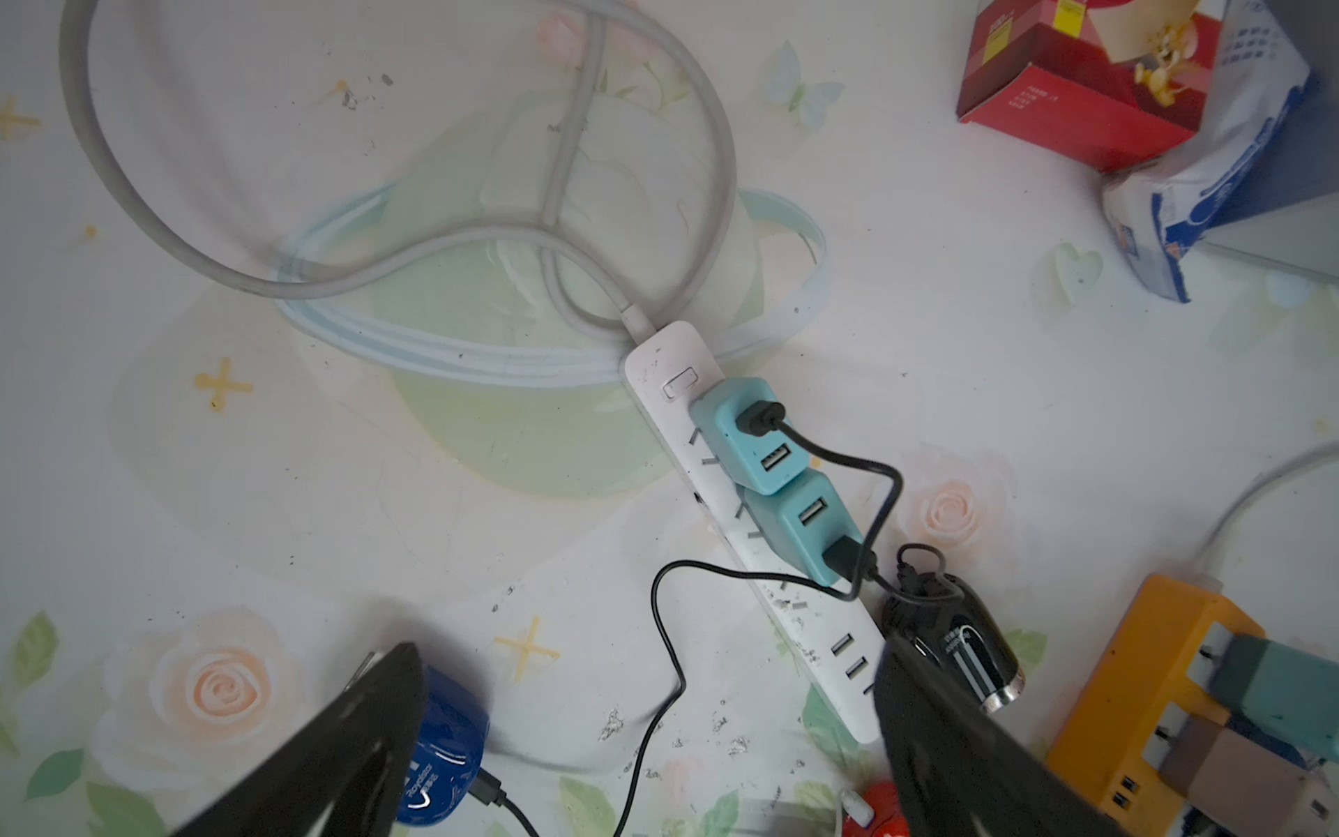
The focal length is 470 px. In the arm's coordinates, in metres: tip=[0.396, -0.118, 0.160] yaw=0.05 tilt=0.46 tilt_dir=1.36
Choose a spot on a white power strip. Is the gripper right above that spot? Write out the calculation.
White power strip: at (671, 370)
Where the gripper would land: (619, 501)
Offset right in the picture: about 0.024 m
Offset up in the picture: about 0.063 m
Picture right, in the arm's axes = (cos(yaw), sin(yaw)) = (cos(0.05), sin(0.05)) = (0.999, 0.050)
Picture up, in the arm's axes = (-sin(yaw), cos(yaw)) = (-0.050, 0.999)
Move = offset right * picture right + offset up * picture up = 0.024 * (0.999, 0.050) + 0.063 * (-0.050, 0.999) = (0.021, 0.064) m
New position = tip + move = (0.396, -0.118) + (0.021, 0.064) = (0.417, -0.054) m
Distance to move = sqrt(0.021^2 + 0.064^2) = 0.067 m
Lined up (within 0.02 m)? 0.067 >= 0.02, so no
